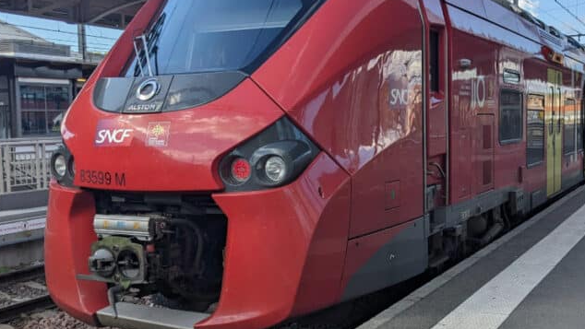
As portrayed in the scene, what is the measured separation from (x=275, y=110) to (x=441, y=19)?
82.3 inches

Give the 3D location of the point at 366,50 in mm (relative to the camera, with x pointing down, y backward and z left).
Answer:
(-737, -4225, -479)

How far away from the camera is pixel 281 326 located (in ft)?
17.7

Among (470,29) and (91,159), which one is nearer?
(91,159)

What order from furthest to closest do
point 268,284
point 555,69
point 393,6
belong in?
point 555,69 > point 393,6 > point 268,284

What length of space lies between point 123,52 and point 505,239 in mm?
4322

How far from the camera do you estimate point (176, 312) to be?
161 inches

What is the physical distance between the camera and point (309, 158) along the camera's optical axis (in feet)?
12.4

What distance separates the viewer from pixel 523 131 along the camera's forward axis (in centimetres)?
754

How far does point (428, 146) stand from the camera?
4968 mm

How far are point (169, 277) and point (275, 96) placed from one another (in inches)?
49.5

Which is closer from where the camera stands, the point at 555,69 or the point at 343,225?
the point at 343,225

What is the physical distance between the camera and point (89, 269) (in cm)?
425

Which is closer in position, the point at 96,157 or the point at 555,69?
the point at 96,157

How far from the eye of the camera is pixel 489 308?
453 centimetres

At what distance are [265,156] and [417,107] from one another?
1574 millimetres

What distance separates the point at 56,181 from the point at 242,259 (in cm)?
154

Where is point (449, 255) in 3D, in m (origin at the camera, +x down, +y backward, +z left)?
(0.83, -6.00, -1.44)

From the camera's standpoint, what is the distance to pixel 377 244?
4356 millimetres

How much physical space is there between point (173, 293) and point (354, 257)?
1.18m

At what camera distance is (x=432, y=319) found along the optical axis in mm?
4360

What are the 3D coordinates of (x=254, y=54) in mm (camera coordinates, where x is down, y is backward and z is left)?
(-681, -4115, 235)

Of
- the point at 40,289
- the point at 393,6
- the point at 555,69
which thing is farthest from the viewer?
the point at 555,69
